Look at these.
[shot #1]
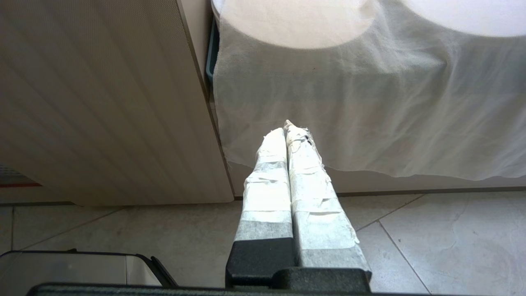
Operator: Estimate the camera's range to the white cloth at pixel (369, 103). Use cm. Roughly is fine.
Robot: 38
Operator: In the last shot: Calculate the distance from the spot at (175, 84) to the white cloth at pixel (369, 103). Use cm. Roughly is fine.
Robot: 27
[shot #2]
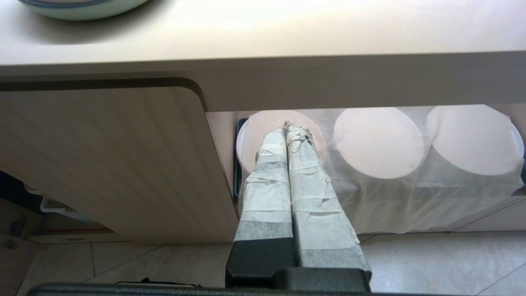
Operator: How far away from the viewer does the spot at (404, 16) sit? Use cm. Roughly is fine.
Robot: 32
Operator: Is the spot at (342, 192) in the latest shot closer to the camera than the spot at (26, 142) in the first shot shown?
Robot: Nope.
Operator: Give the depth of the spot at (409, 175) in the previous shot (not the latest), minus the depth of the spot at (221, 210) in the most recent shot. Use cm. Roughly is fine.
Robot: -15
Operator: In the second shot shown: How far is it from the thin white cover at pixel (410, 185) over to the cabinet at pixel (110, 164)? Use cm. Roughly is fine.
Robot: 69
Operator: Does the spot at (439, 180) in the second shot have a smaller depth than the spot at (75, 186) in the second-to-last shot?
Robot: Nope.
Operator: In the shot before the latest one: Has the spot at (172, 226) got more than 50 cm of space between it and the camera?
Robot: Yep.
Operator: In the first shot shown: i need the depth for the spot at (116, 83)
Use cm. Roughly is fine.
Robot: 33
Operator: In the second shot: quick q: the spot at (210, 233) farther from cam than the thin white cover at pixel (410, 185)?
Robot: Yep.
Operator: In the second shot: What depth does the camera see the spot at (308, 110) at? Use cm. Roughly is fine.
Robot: 78
